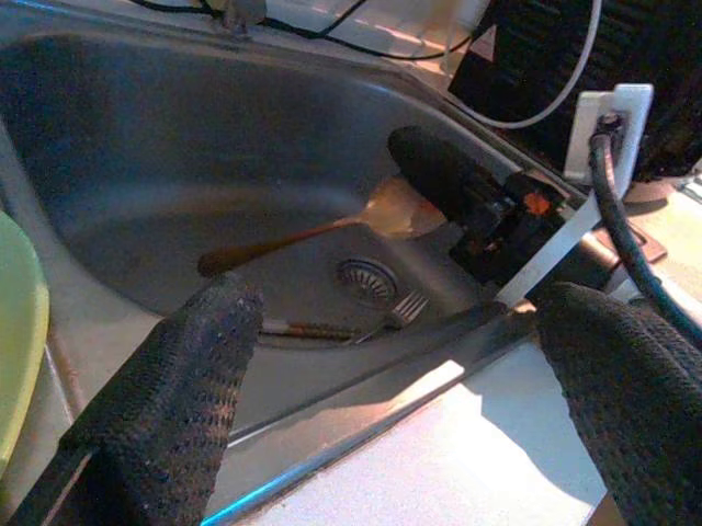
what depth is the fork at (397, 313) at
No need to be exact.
approximately 0.55 meters
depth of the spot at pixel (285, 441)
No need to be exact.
approximately 0.16 meters
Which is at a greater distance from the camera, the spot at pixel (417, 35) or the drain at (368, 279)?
the spot at pixel (417, 35)
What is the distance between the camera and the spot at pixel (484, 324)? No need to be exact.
approximately 0.26 meters
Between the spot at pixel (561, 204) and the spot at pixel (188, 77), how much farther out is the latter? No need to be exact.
approximately 0.19 meters
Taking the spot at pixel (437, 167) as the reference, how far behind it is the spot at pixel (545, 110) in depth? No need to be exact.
approximately 0.25 meters
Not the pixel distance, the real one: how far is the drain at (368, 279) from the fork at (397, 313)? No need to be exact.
approximately 0.06 meters
